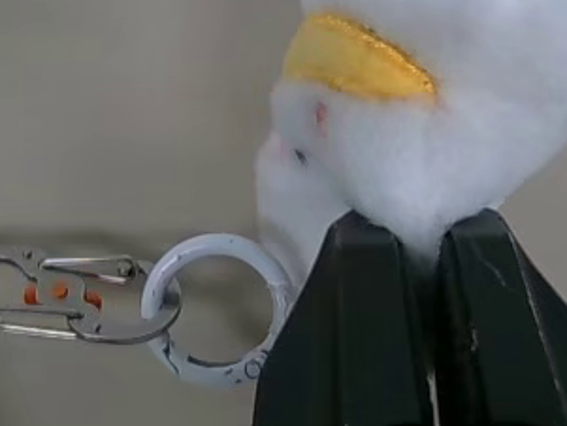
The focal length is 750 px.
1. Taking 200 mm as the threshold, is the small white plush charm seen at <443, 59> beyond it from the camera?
Nope.
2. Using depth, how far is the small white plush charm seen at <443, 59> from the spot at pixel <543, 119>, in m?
Roughly 0.014 m in a straight line.
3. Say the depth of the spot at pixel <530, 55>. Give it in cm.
The spot at pixel <530, 55> sits about 7.9 cm away.
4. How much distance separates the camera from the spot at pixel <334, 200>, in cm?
It's roughly 9.2 cm from the lens.
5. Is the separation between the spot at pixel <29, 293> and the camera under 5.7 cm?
Nope.
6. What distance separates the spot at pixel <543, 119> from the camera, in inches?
Its depth is about 3.3 in.
